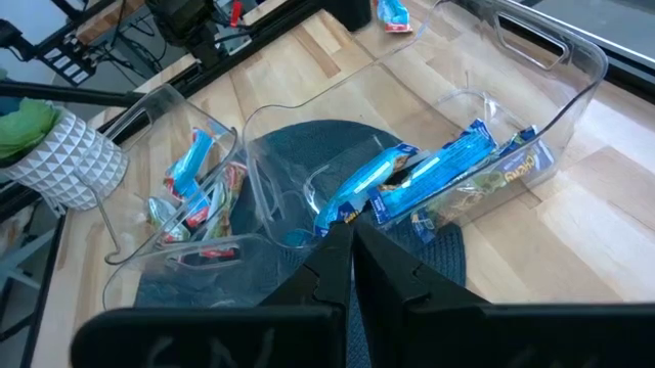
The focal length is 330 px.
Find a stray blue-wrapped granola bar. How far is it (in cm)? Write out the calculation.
Pixel: (394, 198)
Opposite edges: (374, 209), (490, 134)
Size in pixels = √((490 − 374)² + (209 − 134)²) = 138 px
Physical size ≈ 12.9 cm
Depth = focal length × physical size ÷ size in pixels = 330 × 12.9 ÷ 138 = 30.8 cm
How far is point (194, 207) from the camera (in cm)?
42.2
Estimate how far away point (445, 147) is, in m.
0.31
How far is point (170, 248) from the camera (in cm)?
28.8
